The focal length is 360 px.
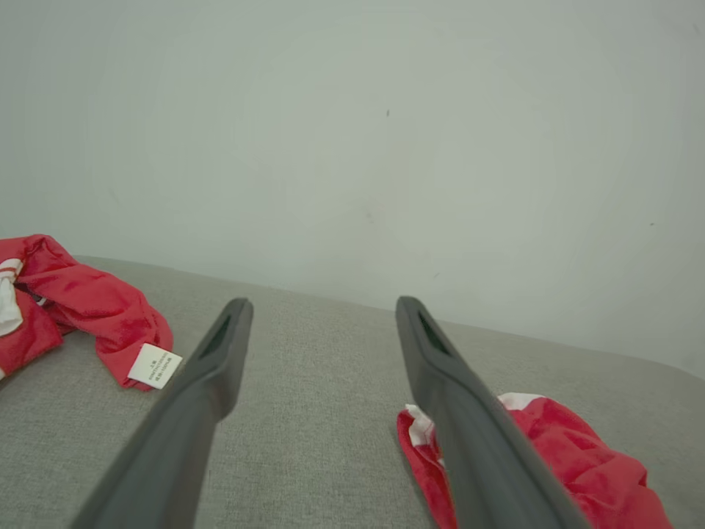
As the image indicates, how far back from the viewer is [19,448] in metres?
0.174

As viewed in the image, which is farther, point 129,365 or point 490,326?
point 490,326

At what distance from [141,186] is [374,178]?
0.368 m

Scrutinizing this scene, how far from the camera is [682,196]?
69.7 cm

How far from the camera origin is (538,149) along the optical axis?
61.5 cm

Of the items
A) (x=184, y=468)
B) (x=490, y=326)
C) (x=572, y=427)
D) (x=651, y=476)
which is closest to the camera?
(x=184, y=468)

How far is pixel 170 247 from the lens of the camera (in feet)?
1.891

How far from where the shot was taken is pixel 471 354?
0.409m

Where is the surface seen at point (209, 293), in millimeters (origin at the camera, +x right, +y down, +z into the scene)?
(-150, 31, 371)

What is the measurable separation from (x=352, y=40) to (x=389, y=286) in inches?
15.72

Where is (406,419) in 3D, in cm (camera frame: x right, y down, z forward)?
(3.7, 10.7, 25.7)

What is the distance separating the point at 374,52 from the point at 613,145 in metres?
0.432

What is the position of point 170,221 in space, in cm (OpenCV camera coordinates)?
(-29.5, -6.9, 55.9)

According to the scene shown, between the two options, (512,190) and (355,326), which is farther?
(512,190)

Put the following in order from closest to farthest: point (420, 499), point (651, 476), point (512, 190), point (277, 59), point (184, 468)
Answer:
1. point (184, 468)
2. point (420, 499)
3. point (651, 476)
4. point (277, 59)
5. point (512, 190)

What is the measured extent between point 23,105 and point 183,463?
653 mm

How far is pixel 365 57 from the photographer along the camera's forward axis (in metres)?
0.514

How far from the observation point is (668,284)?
0.776m

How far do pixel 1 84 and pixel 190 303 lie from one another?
46.2 centimetres

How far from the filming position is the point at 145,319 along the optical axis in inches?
9.54

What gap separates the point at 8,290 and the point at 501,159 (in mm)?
642

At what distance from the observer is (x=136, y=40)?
454 mm

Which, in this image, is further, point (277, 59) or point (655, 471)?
point (277, 59)
